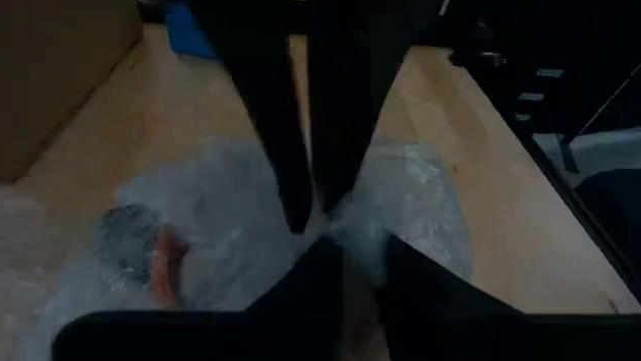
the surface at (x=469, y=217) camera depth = 27.6 cm.
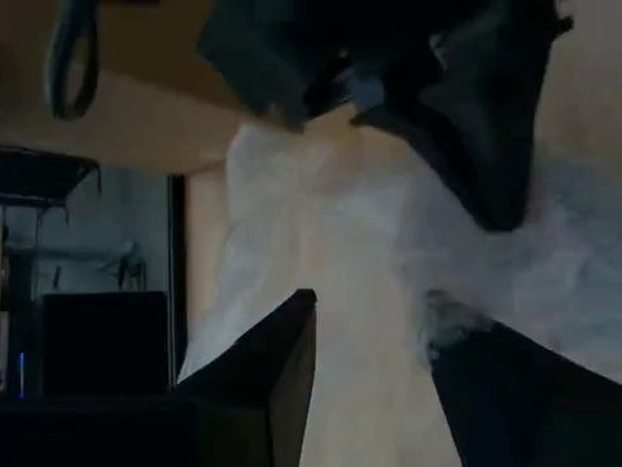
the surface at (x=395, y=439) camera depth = 34.3 cm.
